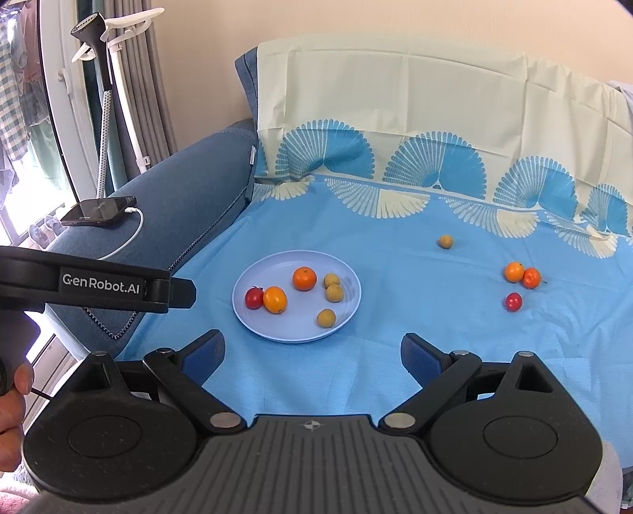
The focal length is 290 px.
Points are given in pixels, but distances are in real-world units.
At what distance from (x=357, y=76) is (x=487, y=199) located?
44.2 cm

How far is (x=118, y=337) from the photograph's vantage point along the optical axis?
348mm

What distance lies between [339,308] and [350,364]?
0.312ft

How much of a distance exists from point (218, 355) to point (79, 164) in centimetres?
119.9

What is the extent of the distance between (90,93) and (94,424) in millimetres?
1083

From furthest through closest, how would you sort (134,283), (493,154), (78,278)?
(493,154) > (134,283) > (78,278)

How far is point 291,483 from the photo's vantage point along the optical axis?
0.040 m

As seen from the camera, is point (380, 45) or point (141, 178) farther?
point (380, 45)

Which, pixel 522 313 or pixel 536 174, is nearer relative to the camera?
pixel 522 313

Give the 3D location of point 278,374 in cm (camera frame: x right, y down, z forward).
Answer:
(-4.4, 13.5, 35.2)

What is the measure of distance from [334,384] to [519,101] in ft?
2.463

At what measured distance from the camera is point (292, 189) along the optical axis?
28.63 inches

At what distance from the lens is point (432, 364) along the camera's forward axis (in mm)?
97

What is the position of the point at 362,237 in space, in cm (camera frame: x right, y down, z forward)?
(9.6, -5.5, 57.4)

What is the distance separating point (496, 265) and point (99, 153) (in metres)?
1.174

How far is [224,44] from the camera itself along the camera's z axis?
743mm

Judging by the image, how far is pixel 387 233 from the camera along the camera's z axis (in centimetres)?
57.9

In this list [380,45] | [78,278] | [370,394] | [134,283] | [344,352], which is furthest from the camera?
[380,45]

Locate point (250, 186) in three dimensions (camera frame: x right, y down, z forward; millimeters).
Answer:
(-166, -208, 740)

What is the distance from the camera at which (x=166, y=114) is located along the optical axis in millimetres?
936

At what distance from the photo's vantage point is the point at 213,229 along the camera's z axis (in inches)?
23.38

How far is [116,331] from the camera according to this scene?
0.346 meters

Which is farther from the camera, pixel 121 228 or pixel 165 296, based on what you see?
pixel 121 228
